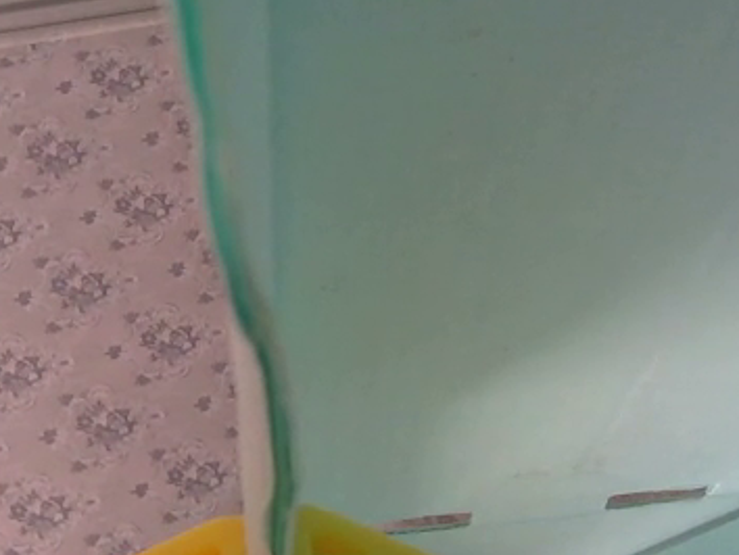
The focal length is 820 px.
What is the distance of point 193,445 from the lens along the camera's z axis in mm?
673

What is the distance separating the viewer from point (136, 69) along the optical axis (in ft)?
2.257

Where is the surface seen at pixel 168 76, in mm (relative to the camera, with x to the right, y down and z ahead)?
(-177, -177, 695)

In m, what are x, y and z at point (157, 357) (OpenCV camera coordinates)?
(-0.178, 0.068, 0.671)

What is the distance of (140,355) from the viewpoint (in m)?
0.668

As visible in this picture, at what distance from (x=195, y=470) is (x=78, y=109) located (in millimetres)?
323

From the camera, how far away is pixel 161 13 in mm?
686

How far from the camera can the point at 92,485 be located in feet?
2.129

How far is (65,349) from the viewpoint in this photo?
0.652 meters

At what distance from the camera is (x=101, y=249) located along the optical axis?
667 mm

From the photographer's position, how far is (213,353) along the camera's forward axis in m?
0.684

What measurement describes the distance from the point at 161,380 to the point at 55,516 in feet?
0.453

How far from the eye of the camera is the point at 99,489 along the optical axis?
650mm

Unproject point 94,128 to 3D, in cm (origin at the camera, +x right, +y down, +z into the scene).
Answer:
(-23.6, -12.9, 67.4)
